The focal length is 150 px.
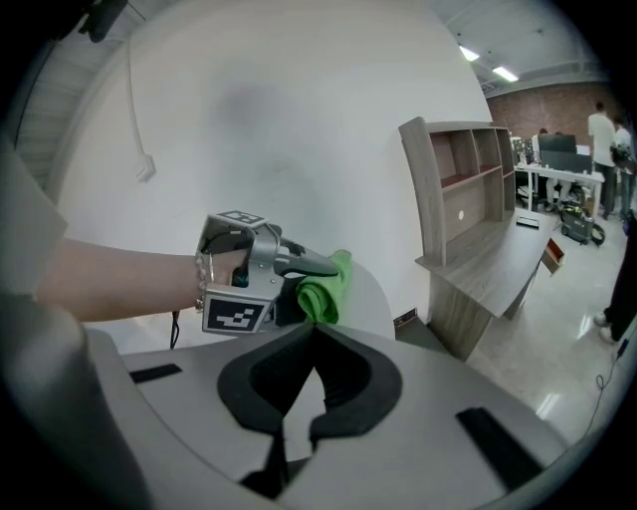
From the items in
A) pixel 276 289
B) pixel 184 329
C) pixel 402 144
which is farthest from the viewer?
pixel 402 144

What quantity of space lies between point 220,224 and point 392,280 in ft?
2.46

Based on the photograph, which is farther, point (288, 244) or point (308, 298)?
point (288, 244)

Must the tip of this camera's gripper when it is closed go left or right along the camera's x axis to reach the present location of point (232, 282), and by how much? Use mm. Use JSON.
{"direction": "left", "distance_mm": 73}

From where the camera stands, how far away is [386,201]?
0.56 metres

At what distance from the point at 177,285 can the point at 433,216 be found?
2.470ft

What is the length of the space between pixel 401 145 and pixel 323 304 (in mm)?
667

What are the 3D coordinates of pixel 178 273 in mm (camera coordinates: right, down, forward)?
(-136, 22, 117)

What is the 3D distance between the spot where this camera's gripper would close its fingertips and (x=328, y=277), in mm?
109

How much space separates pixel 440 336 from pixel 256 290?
4.032 ft

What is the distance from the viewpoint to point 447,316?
65.9cm

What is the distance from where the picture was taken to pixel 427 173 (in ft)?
1.47

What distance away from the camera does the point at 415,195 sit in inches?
22.17

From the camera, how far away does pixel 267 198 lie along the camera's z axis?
0.51 meters

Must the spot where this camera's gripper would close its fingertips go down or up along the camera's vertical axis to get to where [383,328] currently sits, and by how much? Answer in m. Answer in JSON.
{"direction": "down", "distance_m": 0.037}

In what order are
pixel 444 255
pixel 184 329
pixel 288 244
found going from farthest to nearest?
pixel 444 255 → pixel 184 329 → pixel 288 244

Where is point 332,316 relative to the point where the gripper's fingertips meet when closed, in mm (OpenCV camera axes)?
(28, 31, 76)

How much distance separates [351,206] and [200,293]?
21.08 inches

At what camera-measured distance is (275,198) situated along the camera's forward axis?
50.8cm

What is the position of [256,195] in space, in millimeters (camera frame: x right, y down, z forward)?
(-213, -196, 496)

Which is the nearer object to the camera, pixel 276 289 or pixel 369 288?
pixel 276 289

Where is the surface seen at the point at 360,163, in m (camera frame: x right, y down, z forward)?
(0.164, -0.322, 0.499)

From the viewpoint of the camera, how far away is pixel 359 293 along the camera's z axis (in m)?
0.22

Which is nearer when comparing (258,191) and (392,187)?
(258,191)

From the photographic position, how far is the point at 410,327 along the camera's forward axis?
2.585 ft

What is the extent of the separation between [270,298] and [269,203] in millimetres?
463

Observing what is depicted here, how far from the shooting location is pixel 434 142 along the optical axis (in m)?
0.46
